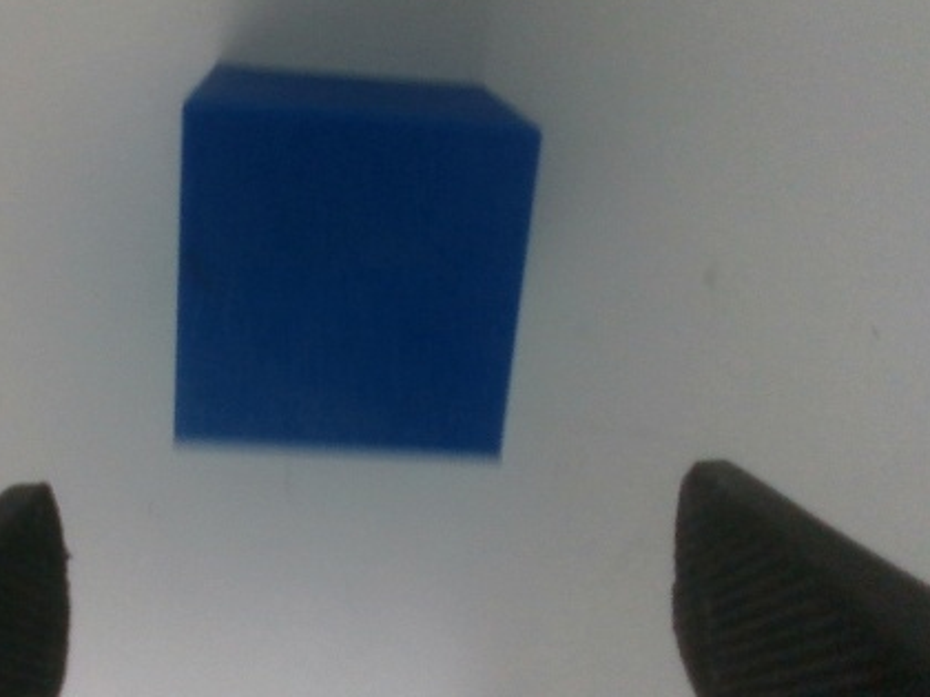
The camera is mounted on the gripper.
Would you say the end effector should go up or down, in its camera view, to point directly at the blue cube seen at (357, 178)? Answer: Camera frame says up.
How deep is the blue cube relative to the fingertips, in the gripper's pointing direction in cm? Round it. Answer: Close to 3 centimetres.
